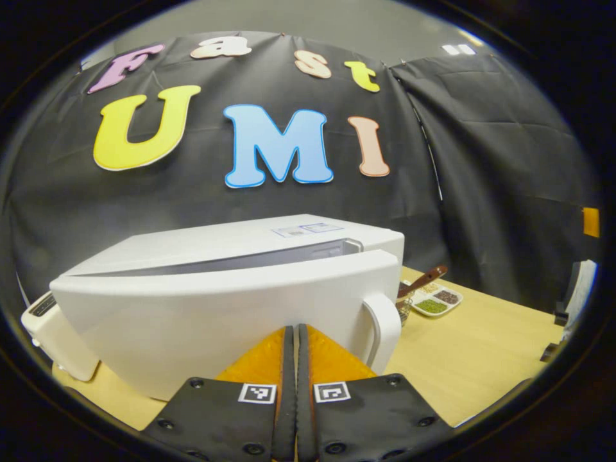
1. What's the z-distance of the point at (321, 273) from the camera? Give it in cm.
14.1 centimetres
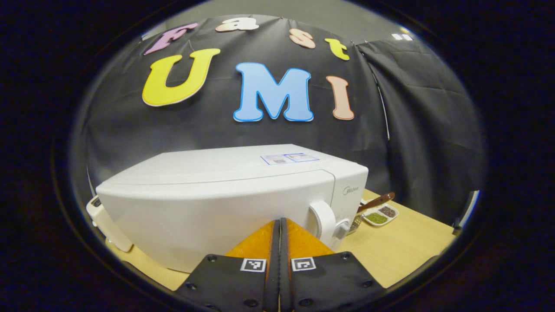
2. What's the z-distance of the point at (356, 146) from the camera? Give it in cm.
70.1 centimetres
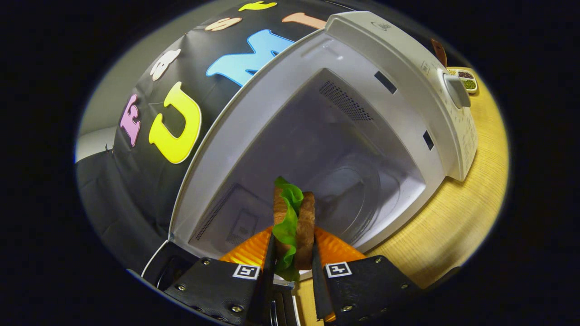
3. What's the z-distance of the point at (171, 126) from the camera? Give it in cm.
41.8 centimetres
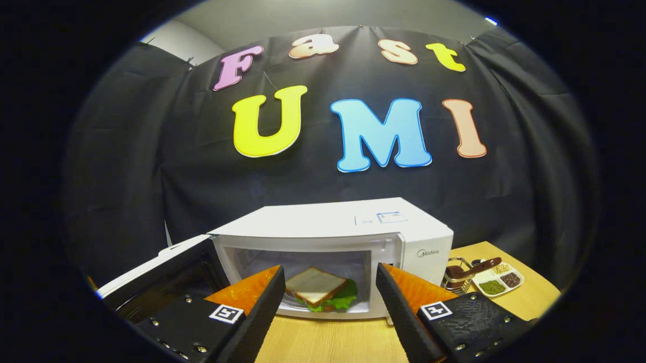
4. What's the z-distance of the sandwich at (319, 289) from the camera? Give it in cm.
30.2 centimetres
